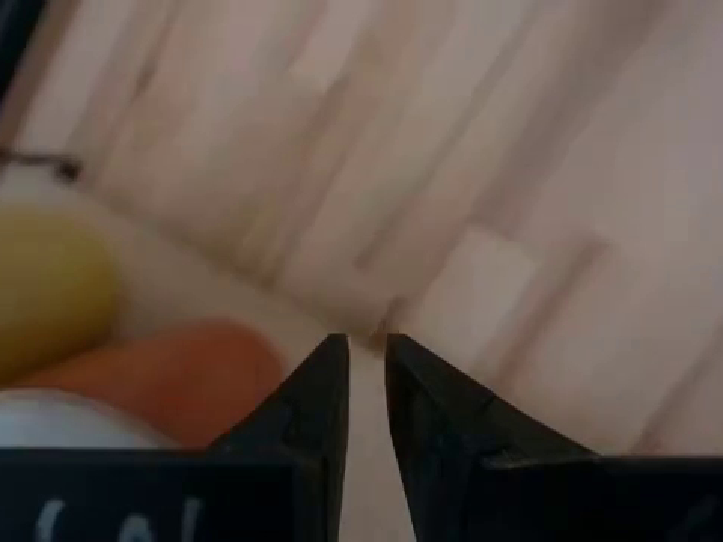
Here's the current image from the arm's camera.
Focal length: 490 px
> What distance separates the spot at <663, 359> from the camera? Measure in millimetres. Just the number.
256
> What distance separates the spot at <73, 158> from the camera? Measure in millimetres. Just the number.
258
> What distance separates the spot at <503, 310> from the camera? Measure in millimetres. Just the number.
257
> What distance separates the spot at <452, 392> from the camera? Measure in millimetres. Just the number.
77
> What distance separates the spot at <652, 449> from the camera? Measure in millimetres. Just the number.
261
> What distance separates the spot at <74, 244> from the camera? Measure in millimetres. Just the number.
193
